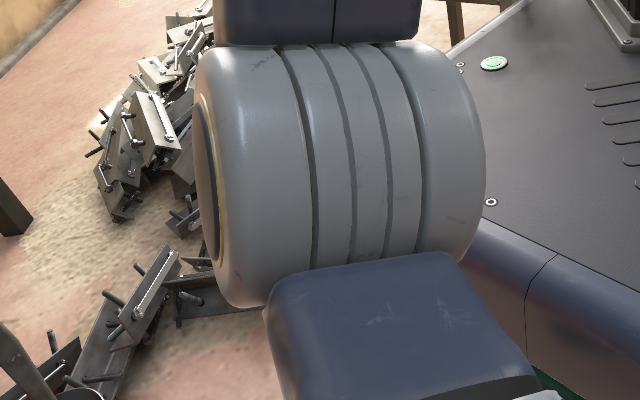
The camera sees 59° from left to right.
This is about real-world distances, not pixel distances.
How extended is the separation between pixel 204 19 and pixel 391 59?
3.691 feet

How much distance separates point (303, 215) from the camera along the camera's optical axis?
6.38 inches

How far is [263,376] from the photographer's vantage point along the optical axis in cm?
59.6

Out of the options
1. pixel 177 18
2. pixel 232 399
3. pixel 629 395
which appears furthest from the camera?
pixel 177 18

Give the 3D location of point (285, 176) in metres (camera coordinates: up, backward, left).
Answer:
(0.007, -0.158, 0.010)

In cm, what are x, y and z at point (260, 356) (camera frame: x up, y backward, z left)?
(-17.2, -61.7, 6.5)

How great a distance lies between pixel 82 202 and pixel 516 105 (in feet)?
2.558

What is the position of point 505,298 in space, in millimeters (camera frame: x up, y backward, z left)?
(-56, -321, -106)

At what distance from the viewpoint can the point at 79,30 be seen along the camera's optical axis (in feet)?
5.648

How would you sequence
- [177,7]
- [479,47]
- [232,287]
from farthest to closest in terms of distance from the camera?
[177,7], [479,47], [232,287]

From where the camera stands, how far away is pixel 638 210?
310 mm

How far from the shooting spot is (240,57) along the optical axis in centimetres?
17.3

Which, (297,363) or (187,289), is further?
(187,289)

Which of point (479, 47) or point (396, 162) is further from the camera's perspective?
point (479, 47)

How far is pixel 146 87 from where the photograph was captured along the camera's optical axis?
1128 millimetres

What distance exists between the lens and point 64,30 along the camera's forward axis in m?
1.764

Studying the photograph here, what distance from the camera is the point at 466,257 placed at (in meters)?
0.333

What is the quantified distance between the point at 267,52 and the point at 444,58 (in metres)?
0.060

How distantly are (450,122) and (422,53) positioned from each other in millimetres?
30

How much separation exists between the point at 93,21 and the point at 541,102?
1675 mm

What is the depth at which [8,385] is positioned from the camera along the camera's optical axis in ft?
2.247

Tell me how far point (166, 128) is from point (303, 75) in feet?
2.271

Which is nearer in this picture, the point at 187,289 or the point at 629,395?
the point at 629,395
